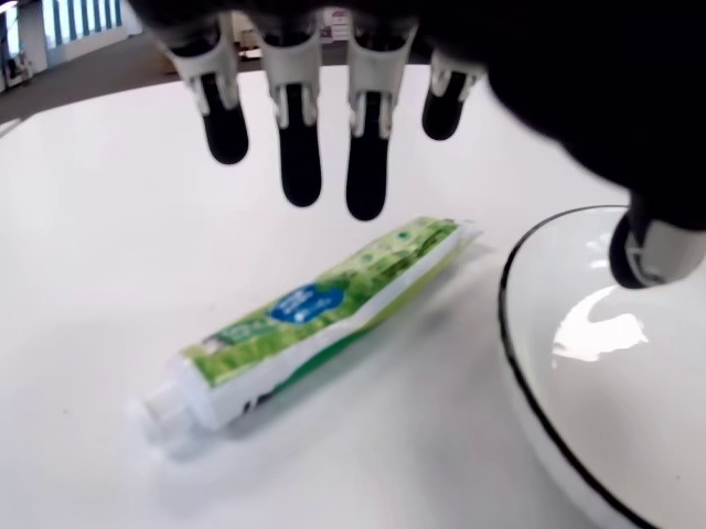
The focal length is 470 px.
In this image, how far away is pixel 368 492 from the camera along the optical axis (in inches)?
4.75

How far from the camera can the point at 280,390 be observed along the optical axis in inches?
5.92

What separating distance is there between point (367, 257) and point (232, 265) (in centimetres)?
7.1

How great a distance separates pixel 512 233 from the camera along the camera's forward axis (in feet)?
0.77

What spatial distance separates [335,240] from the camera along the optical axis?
0.767 feet

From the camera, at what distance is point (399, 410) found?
0.14 metres

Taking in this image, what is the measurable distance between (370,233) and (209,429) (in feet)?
0.45

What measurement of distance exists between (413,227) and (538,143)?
0.719 ft

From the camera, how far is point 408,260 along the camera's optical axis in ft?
0.60

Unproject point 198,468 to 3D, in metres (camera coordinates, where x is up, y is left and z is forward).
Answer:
(-0.062, 0.047, 0.125)

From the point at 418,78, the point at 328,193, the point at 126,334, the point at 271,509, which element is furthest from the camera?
the point at 418,78

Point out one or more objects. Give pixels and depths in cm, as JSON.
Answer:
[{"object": "toothpaste", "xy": [319, 331], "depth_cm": 15.2}]

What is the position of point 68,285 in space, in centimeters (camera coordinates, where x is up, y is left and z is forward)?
(-1.0, 14.7, 20.4)

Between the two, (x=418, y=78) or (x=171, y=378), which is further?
(x=418, y=78)

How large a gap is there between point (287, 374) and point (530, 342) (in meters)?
0.08

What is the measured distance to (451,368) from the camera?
16.0cm

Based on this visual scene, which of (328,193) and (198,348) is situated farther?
(328,193)

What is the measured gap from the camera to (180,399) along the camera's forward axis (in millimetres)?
148
